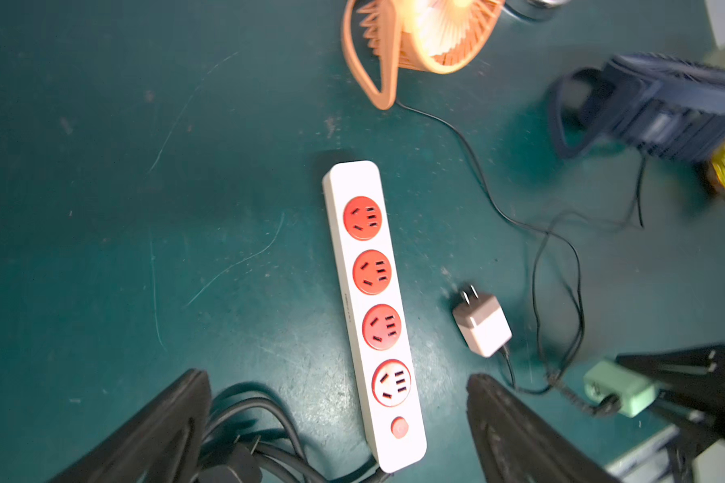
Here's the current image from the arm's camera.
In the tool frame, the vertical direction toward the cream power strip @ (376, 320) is down.
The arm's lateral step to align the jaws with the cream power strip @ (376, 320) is 3 cm to the right.
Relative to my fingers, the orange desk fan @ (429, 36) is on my right.
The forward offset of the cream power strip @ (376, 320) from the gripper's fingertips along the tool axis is 11 cm.
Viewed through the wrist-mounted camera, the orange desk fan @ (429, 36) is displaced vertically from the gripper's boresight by 12 cm up.
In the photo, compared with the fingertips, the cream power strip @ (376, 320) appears higher.
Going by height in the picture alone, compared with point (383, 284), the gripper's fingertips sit lower.
